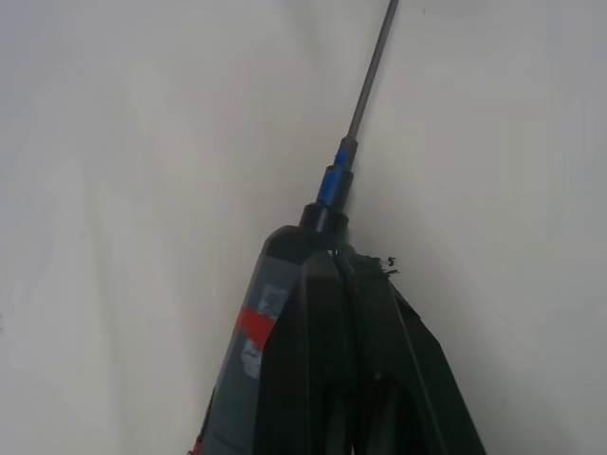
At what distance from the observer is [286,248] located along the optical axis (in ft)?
0.367

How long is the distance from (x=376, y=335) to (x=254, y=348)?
0.047 meters

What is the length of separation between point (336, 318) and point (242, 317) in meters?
0.050

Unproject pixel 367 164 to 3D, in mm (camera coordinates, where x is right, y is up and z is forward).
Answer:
(23, 24, 139)

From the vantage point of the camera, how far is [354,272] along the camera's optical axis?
87 millimetres

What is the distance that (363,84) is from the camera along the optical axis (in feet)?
0.475

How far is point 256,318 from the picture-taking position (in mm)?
104

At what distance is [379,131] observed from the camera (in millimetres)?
140

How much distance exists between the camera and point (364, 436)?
0.199ft

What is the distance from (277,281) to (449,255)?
0.191ft

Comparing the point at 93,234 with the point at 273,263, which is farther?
the point at 93,234

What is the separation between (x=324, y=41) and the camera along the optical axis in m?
0.163

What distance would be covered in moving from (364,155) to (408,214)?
28 millimetres

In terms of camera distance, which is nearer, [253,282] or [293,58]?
[253,282]

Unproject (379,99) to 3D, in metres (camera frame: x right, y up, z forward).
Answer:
(0.029, 0.050, 0.144)

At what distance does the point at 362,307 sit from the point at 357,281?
0.013 m

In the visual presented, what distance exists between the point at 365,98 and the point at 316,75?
0.096 ft

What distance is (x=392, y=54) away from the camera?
14.6 cm

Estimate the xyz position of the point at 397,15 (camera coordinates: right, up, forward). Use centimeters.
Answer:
(3.8, 8.6, 15.0)

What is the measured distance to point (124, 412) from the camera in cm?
16.3
